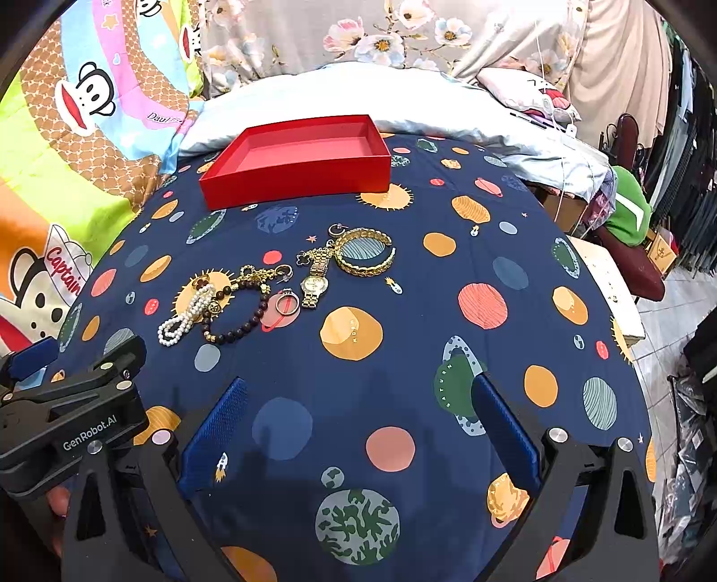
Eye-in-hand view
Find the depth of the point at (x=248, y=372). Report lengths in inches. ~7.4 in
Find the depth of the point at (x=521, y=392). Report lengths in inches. ~6.8 in
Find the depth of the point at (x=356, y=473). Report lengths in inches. ~5.8 in
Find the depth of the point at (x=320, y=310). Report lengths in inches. ~8.8 in
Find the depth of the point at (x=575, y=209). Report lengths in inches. ~22.9 in
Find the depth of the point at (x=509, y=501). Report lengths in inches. ~5.0 in
